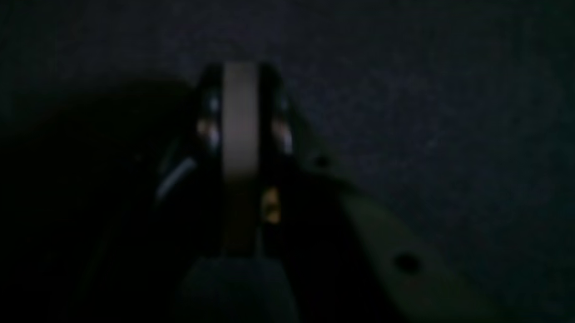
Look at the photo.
| lens-to-spot at (x=165, y=34) distance | 130 millimeters |
| measured depth of the spot at (x=171, y=168) | 81 millimeters |
| farther object (the spot at (x=227, y=157) | the spot at (x=358, y=86)) | the spot at (x=358, y=86) |
| nearer to lens (the spot at (x=569, y=160) / the spot at (x=238, y=245)) | the spot at (x=238, y=245) |
| depth at the spot at (x=208, y=153) | 90 millimeters |
| the spot at (x=165, y=34) to the spot at (x=171, y=168) straight line | 65 millimeters |
| distance between the spot at (x=569, y=160) and the spot at (x=227, y=157) | 95 millimeters |
